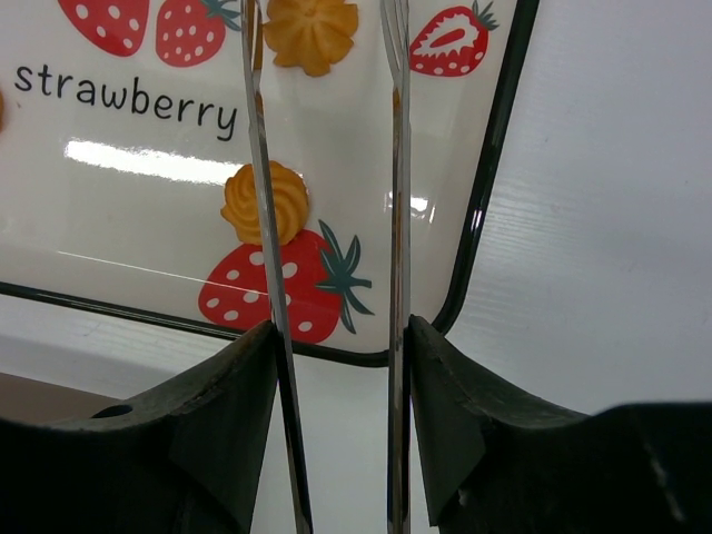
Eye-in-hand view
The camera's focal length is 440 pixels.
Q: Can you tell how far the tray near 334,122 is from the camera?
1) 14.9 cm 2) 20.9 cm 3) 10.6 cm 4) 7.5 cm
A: 2
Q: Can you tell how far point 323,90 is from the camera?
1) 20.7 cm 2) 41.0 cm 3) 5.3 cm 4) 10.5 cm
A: 1
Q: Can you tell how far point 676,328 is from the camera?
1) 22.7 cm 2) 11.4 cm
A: 1
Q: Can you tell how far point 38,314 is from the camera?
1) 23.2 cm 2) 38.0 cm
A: 1
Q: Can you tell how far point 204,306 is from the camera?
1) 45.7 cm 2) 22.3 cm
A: 2
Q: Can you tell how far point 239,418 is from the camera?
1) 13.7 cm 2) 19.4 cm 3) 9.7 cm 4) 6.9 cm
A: 3
